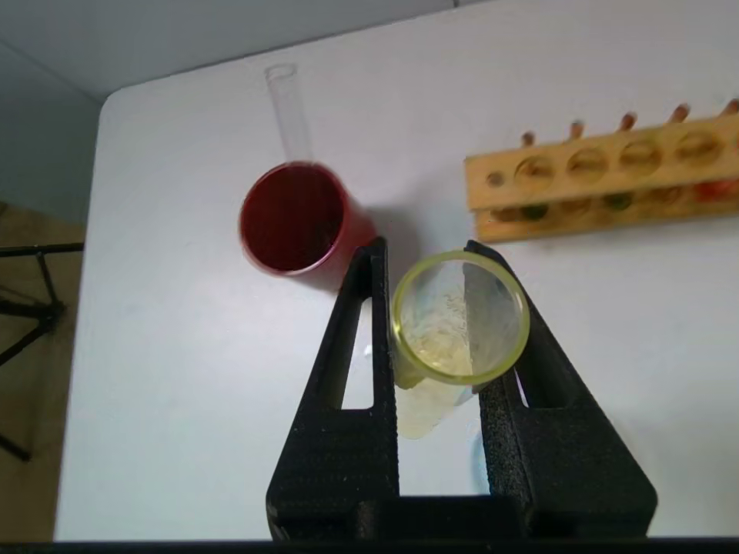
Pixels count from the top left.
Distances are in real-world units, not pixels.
Say how far pixel (153, 477) is from pixel (188, 242). Use a full sentence. Answer: Pixel (153, 477) and pixel (188, 242) sit about 211mm from each other.
Please give distance of pixel (600, 266) from the empty tube at (289, 111). Use a full sentence. Answer: The distance of pixel (600, 266) from the empty tube at (289, 111) is about 244mm.
Pixel (229, 340) is further than the empty tube at (289, 111) by how much? Use a full sentence. Answer: Pixel (229, 340) is farther from the camera than the empty tube at (289, 111) by 136mm.
What's the distance between pixel (229, 340) and pixel (458, 101)? Use a full sentence. Answer: The distance separating pixel (229, 340) and pixel (458, 101) is roughly 287mm.
